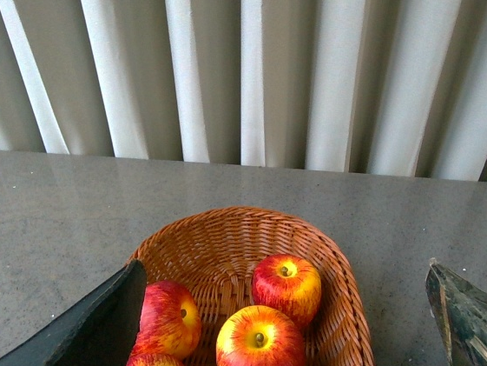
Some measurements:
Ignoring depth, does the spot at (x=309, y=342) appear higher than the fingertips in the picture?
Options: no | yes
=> no
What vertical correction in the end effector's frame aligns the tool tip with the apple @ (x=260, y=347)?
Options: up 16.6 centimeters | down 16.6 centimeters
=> down 16.6 centimeters
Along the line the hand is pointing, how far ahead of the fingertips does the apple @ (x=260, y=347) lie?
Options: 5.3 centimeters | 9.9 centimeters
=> 9.9 centimeters
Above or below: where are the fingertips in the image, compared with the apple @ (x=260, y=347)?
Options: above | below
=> above
